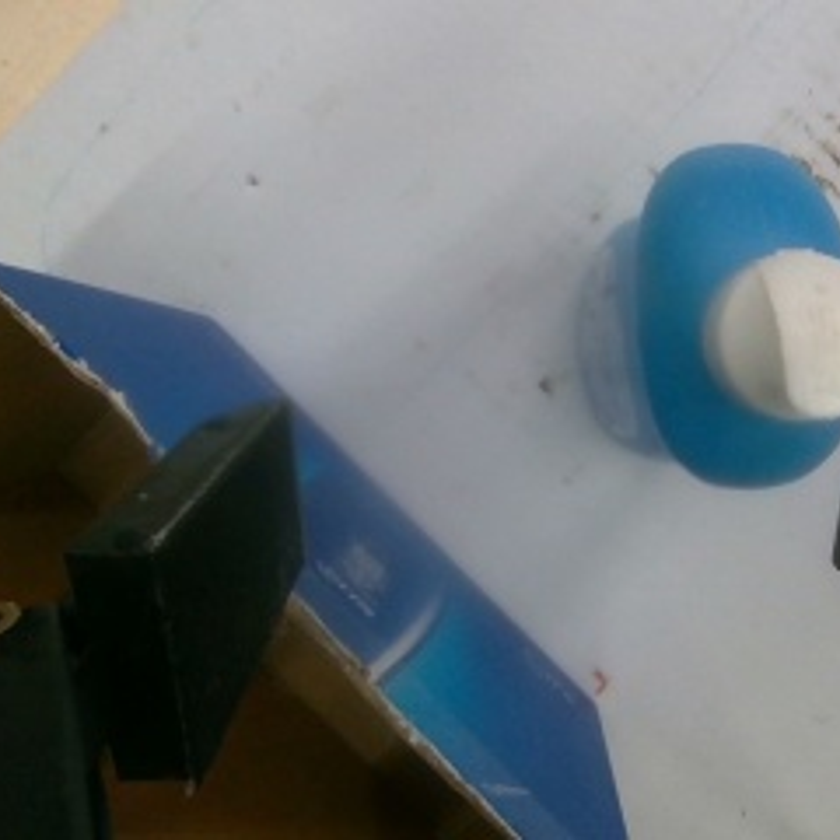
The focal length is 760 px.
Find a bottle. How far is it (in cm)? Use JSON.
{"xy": [729, 316], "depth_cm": 14.8}
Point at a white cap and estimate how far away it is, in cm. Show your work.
Pixel: (792, 341)
Edges: (792, 250), (792, 418)
Apparent span = 418 - 250 = 168 px
Actual span ~ 3.3 cm
Distance = focal length * actual span / apparent span = 760 * 3.3 / 168 = 14.9 cm
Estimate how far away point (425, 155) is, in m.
0.33
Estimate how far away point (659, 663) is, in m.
0.34
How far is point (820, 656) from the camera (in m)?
0.34
